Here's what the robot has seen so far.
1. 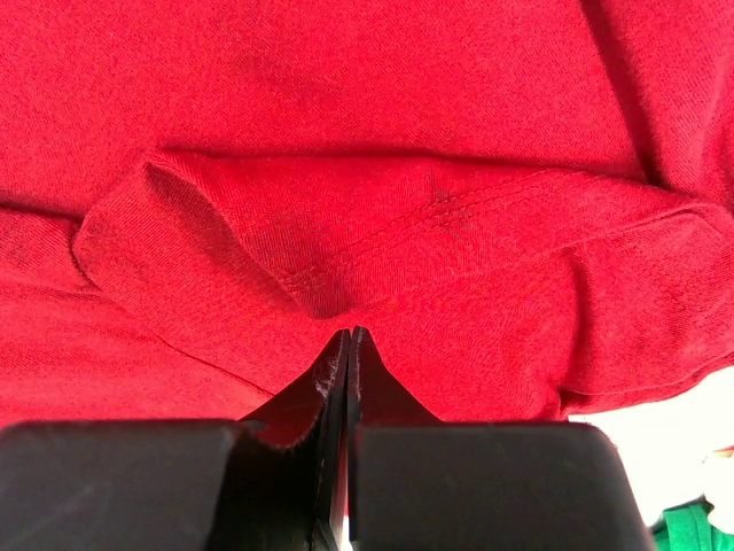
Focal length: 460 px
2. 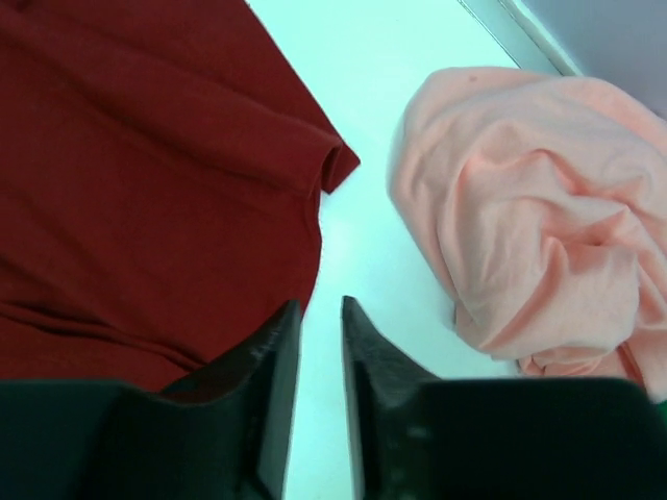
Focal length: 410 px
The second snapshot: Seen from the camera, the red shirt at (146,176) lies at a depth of 23.2 centimetres.
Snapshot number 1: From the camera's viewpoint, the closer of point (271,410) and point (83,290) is point (271,410).
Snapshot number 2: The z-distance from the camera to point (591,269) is 23.6 centimetres.
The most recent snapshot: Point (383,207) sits 27.2 centimetres from the camera.
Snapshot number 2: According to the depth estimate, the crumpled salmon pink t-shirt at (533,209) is 22.9 centimetres from the camera.
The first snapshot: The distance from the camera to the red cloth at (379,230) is 12.8 centimetres.
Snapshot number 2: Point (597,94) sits 25.9 centimetres from the camera.
